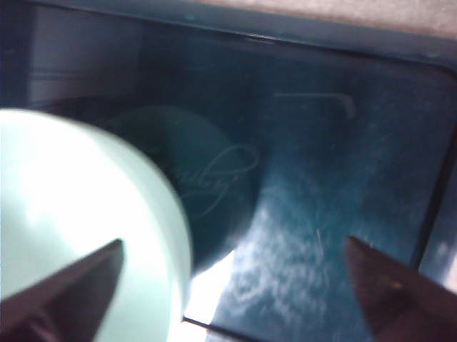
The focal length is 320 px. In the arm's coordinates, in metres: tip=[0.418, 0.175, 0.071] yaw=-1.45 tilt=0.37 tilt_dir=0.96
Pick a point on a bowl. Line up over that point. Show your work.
Bowl: at (86, 214)
Spot straight below the gripper: (254, 223)
Error right in the image ≈ -0.082 m
Error up in the image ≈ 0.001 m
Image right, in the arm's axes = (cos(yaw), sin(yaw)) = (cos(-1.45), sin(-1.45)) = (0.121, -0.993)
Image up, in the arm's axes = (-sin(yaw), cos(yaw)) = (0.993, 0.121)
Move = error right × image right + error up × image up = -0.082 × (0.121, -0.993) + 0.001 × (0.993, 0.121) = (-0.009, 0.082) m
Target = tip + move = (0.418, 0.175) + (-0.009, 0.082) = (0.409, 0.257) m
Distance to move = √((-0.009)² + 0.082²) = 0.082 m
Lined up before the move (within 0.02 m)? 0.082 ≥ 0.02, so no
